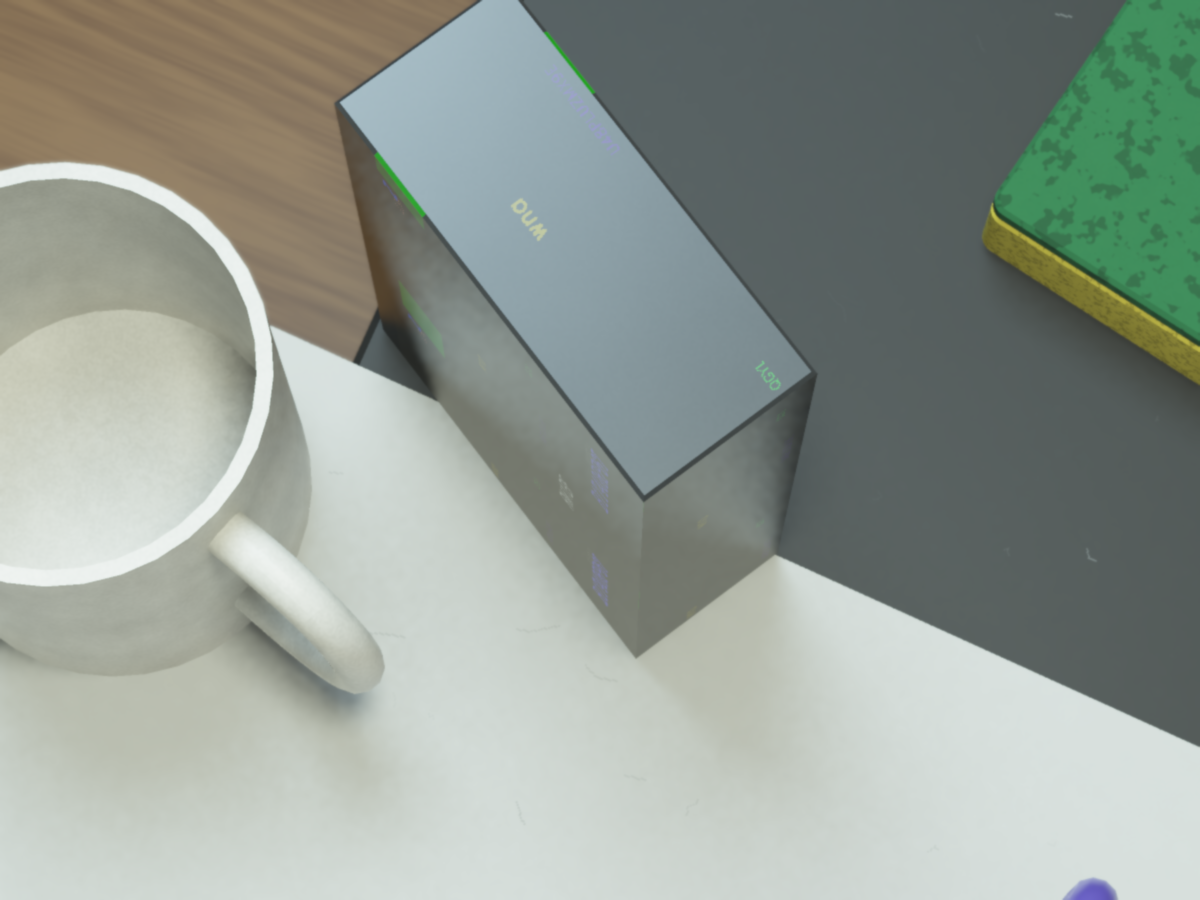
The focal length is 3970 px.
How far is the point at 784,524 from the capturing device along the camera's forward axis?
842 mm

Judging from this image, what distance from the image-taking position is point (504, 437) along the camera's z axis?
787 millimetres

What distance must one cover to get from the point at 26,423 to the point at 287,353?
0.06 metres

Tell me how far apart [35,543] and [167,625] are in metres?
0.06

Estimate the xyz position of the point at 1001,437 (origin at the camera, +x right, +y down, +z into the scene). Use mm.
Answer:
(86, -3, 846)

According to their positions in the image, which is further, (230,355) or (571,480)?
(230,355)

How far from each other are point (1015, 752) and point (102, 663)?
0.627 ft

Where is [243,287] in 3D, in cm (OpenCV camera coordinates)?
(-6.7, -3.1, 74.7)

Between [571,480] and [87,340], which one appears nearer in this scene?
[571,480]

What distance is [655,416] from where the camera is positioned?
2.235ft

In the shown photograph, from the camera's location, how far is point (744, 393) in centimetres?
68.2

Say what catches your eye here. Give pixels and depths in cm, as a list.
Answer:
- mug (148, 441): 84.1 cm

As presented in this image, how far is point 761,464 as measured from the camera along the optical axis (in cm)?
72.7

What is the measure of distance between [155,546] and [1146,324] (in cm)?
22.3

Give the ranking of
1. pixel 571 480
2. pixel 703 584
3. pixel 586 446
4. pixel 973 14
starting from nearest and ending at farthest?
pixel 586 446 < pixel 571 480 < pixel 703 584 < pixel 973 14

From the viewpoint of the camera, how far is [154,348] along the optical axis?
84.6 cm

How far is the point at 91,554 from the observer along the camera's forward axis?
2.743ft

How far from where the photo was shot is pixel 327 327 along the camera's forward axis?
1513mm
